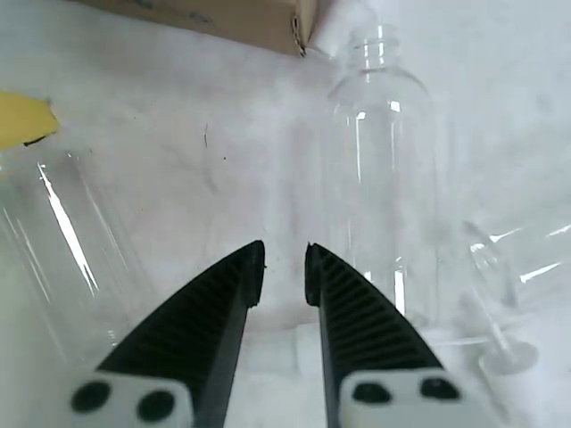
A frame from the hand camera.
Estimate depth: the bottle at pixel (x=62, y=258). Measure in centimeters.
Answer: 19.2 centimeters
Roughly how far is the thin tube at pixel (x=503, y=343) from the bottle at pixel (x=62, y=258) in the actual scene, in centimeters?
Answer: 20.7 centimeters
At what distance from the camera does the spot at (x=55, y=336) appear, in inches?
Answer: 7.6 inches
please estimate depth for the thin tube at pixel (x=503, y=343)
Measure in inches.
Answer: 7.1 inches
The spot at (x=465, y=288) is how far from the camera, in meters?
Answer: 0.181 meters
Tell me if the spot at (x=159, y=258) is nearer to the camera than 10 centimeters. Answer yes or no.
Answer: no
